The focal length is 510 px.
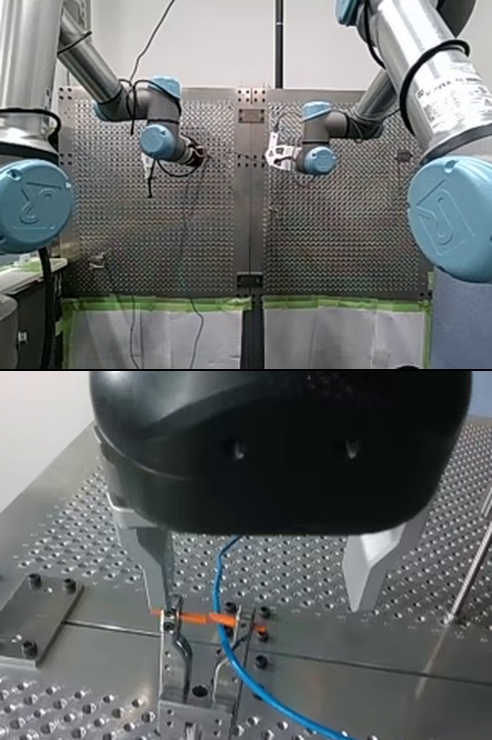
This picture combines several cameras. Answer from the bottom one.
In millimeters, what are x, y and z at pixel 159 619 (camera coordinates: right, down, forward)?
(-73, 54, 425)

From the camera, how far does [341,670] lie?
395mm

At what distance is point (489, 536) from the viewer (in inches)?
16.54

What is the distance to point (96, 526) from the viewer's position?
529mm

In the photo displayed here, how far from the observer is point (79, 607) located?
420 mm

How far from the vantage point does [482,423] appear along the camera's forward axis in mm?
952

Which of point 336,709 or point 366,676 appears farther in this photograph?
point 366,676

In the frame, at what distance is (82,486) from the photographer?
0.60 m

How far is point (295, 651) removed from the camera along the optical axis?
406mm

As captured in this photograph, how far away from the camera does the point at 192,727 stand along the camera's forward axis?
20.5 centimetres

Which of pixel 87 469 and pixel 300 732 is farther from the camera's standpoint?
pixel 87 469

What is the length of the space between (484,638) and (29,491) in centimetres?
49.0

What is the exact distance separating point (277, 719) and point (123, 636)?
0.14 metres

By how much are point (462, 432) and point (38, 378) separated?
116.0cm

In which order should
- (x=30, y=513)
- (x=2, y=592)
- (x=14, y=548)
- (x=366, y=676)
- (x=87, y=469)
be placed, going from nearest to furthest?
1. (x=366, y=676)
2. (x=2, y=592)
3. (x=14, y=548)
4. (x=30, y=513)
5. (x=87, y=469)

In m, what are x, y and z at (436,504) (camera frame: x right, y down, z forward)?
(0.239, -0.063, 0.657)

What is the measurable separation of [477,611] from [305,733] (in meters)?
0.23

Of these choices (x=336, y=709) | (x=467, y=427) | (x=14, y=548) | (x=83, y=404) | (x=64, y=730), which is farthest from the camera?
(x=83, y=404)

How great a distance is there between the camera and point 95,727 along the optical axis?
32.4 centimetres

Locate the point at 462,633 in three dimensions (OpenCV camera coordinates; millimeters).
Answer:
(186, 67, 449)

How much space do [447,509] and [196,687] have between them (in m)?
0.53

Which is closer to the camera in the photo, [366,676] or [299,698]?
[299,698]

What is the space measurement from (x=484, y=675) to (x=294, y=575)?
181 mm
